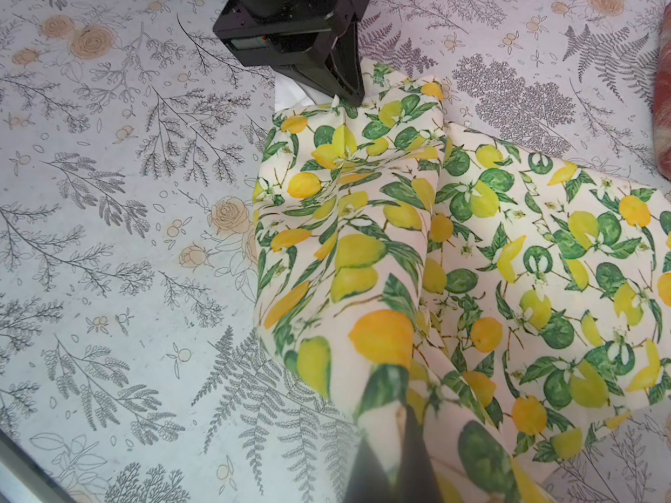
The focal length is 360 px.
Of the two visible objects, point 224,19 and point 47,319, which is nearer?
point 224,19

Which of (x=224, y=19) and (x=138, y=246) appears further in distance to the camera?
(x=138, y=246)

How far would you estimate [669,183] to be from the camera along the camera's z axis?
273 mm

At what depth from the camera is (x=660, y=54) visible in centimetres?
29.9

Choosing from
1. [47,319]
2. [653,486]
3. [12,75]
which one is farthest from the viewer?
[12,75]

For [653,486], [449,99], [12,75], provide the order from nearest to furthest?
[653,486], [449,99], [12,75]

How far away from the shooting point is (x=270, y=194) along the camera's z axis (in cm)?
28.4

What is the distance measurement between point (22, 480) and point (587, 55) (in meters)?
0.541

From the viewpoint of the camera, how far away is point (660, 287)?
23.4 cm

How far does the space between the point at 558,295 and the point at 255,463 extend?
0.751 feet

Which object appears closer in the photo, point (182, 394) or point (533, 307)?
point (533, 307)

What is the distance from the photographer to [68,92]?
13.83 inches

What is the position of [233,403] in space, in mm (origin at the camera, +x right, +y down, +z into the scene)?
(-64, 92, 260)

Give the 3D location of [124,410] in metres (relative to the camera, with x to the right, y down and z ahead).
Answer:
(-0.131, 0.094, 0.267)

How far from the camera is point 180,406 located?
26.4cm

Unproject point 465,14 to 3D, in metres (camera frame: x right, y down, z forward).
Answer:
(0.137, -0.233, 0.347)

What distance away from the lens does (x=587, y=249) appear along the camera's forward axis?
248 mm

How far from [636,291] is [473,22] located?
28.3 cm

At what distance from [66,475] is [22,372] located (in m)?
0.071

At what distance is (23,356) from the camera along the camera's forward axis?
284 mm

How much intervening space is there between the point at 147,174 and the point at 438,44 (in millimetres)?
285

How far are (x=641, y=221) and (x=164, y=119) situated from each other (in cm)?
40.0

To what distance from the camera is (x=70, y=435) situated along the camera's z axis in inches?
10.47
